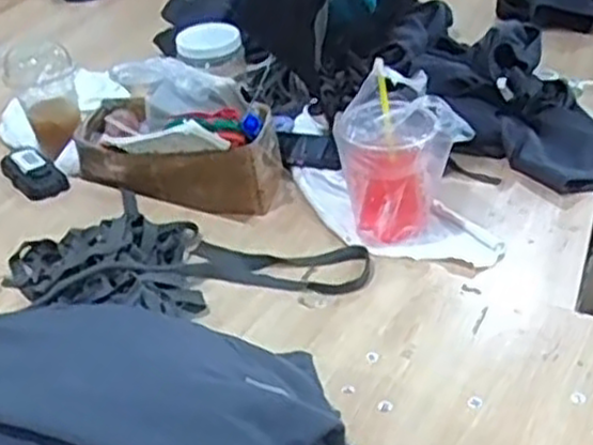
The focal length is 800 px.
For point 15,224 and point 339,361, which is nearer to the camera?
point 339,361

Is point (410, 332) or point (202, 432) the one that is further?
point (410, 332)

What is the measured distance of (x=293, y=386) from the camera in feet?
1.858

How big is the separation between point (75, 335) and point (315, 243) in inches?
16.44

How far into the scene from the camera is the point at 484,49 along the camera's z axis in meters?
1.099

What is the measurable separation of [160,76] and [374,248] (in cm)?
33.4

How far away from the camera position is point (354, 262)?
84.5 centimetres

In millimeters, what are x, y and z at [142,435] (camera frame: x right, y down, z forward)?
(-81, 114, 436)

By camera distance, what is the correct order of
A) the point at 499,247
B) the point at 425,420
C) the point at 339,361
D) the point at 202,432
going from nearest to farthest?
the point at 202,432 → the point at 425,420 → the point at 339,361 → the point at 499,247

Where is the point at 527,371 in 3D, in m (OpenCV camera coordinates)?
(0.206, 0.134, 0.700)

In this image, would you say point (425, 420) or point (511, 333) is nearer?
point (425, 420)

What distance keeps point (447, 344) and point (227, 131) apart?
0.377 m

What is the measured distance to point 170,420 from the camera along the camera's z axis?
0.442 metres

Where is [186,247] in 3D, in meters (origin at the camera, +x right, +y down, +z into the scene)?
(-0.118, 0.028, 0.890)

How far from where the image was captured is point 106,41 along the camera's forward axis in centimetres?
149.2

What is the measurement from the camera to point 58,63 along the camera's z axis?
110.8cm

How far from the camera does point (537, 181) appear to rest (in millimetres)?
1005

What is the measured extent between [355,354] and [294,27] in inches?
16.72

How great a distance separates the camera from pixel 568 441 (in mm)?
636

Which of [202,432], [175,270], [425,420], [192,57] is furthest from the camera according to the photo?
[192,57]

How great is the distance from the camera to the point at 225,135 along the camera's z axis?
3.136ft

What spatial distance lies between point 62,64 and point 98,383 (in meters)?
0.738

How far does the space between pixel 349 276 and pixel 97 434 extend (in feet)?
1.368
